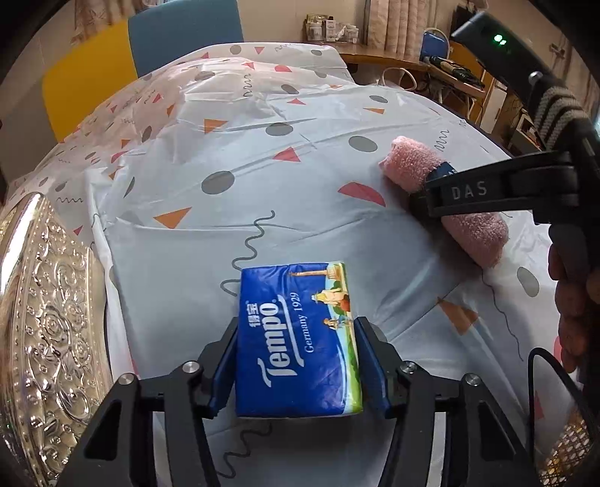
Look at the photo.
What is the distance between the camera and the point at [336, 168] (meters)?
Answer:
0.192 metres.
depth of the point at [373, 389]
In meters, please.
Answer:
0.071 metres.
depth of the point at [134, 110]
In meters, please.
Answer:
0.308 metres.
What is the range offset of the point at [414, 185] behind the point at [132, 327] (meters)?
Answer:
0.036 metres.
